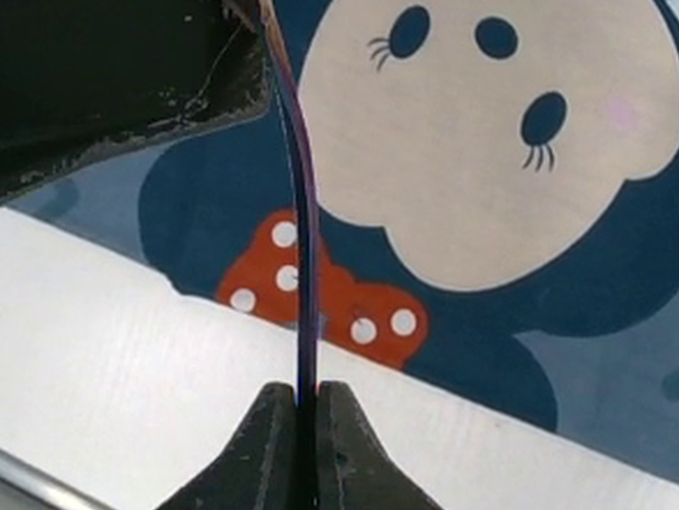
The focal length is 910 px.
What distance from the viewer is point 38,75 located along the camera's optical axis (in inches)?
3.96

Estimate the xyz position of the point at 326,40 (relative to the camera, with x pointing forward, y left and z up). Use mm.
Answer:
(331, 5, 78)

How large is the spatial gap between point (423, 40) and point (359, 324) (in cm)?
10.5

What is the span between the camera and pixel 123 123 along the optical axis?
0.11m

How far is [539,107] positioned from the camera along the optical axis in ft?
1.01

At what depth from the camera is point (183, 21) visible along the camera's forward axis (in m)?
0.11

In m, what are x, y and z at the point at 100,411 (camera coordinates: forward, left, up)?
(0.385, 0.102, -0.067)

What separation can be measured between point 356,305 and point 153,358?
0.307ft

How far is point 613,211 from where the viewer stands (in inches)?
11.91

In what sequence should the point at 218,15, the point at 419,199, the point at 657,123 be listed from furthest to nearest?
the point at 419,199 > the point at 657,123 > the point at 218,15

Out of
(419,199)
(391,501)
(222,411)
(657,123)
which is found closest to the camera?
(391,501)

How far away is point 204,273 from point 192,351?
3.4cm

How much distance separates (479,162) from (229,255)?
103mm

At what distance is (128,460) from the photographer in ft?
1.25

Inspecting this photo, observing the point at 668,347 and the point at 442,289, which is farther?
the point at 442,289

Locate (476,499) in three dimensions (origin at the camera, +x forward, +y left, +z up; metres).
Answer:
(0.330, -0.050, -0.090)

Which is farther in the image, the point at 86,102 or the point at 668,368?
the point at 668,368

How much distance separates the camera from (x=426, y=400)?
0.33 m

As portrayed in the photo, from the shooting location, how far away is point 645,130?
0.30 meters

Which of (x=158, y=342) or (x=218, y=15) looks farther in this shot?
(x=158, y=342)

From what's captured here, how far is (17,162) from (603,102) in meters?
0.24

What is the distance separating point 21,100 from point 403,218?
0.23 metres

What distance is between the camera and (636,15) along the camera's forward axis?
294 millimetres
